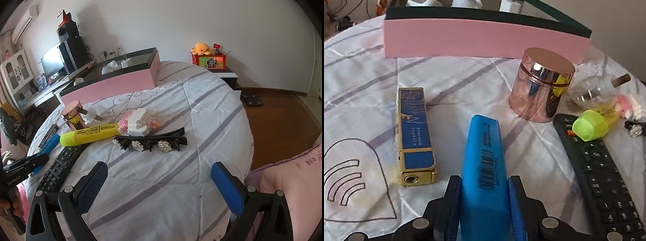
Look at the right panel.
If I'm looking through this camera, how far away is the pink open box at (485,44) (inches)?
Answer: 9.5 inches
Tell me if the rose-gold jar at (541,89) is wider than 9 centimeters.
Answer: Nope
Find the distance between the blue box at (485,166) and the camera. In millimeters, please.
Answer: 117 millimeters
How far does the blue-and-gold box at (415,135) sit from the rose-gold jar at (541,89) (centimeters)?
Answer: 10.0 centimeters
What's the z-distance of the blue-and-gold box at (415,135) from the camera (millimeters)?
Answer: 127 millimeters
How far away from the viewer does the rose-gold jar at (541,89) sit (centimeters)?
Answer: 16.4 centimeters
